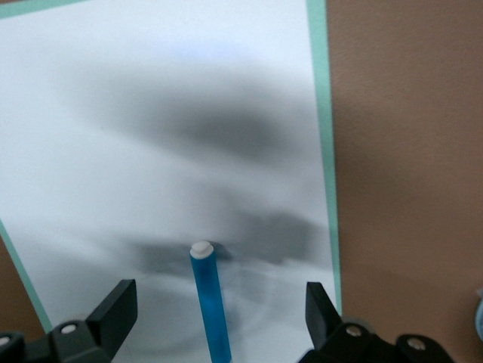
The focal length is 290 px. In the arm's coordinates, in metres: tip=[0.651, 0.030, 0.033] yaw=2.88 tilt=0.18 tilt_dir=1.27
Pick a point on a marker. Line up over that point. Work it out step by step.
Marker: at (211, 302)
Spot straight below the gripper: (227, 256)
Gap right in the image ~ -0.010 m
Gap up in the image ~ -0.028 m
Image right, in the arm's axes = (cos(yaw), sin(yaw)) = (cos(2.88), sin(2.88)) = (-0.966, 0.259)
Image up, in the arm's axes = (-sin(yaw), cos(yaw)) = (-0.259, -0.966)
Move = gap right * image right + gap up * image up = -0.010 * (-0.966, 0.259) + (-0.028) * (-0.259, -0.966) = (0.017, 0.024) m
New position = tip + move = (0.651, 0.030) + (0.017, 0.024) = (0.668, 0.054) m
Length of the move = sqrt(0.017**2 + 0.024**2) = 0.029 m
Lined up to begin with (within 0.02 m)? 0.029 >= 0.02, so no
